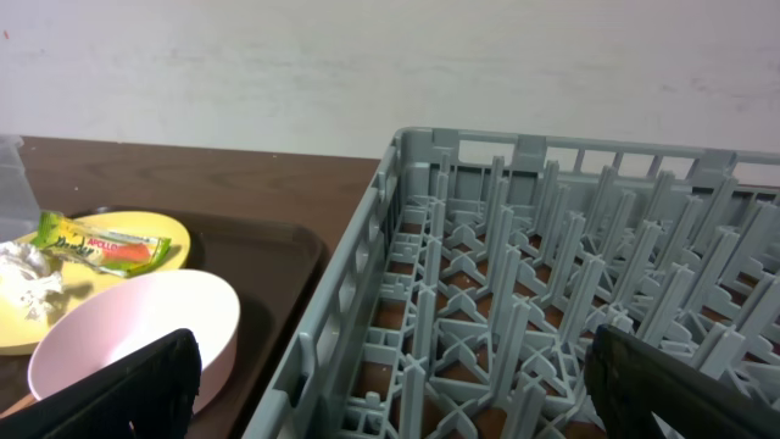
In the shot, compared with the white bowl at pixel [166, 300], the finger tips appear lower.
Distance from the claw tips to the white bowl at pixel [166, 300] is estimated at 10.3 inches.
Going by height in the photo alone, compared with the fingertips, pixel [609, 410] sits lower.
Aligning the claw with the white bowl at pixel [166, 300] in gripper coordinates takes 6.6 inches left and 4.3 inches down.
